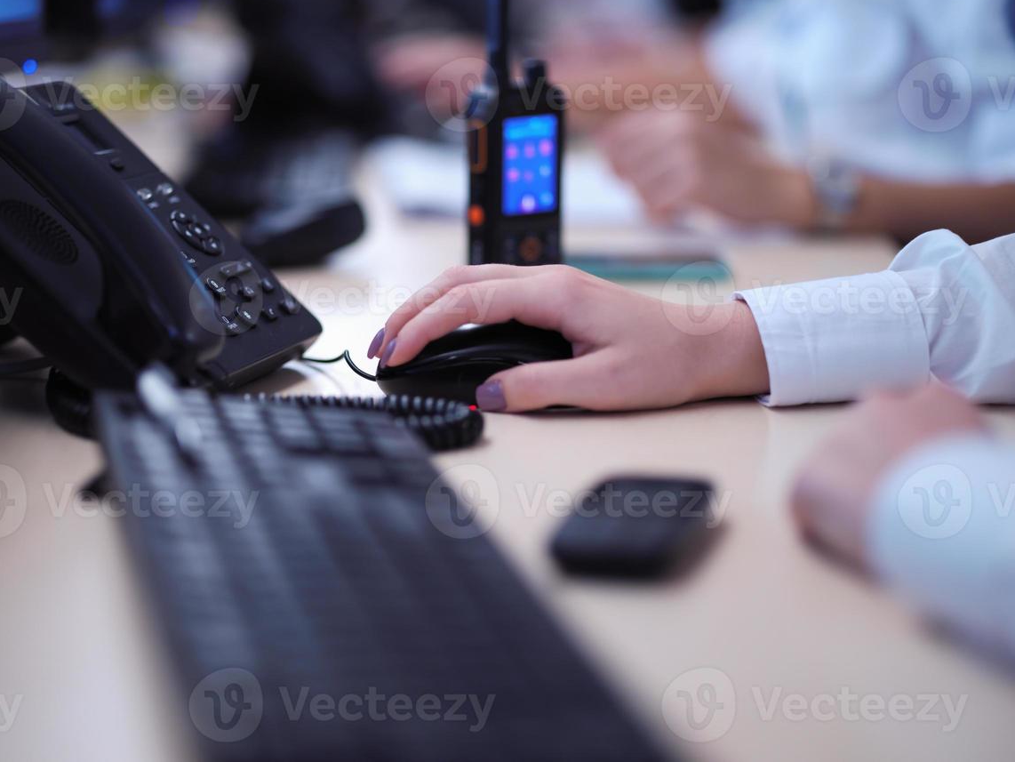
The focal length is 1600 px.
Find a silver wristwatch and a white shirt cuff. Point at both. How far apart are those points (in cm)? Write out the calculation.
Silver wristwatch: pixel (835, 193), depth ≈ 108.8 cm
White shirt cuff: pixel (839, 337), depth ≈ 75.0 cm
Difference across the image ≈ 12.4 cm
Depth difference = 108.8 - 75.0 = 33.8 cm
Straight-line distance = √(difference across the image² + depth difference²) = √(12.4² + 33.8²) = 36.0 cm
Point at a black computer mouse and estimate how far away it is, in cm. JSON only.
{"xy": [472, 360], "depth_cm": 73.6}
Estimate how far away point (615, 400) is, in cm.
73.4
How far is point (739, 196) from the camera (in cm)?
108.5
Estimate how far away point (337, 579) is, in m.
0.541
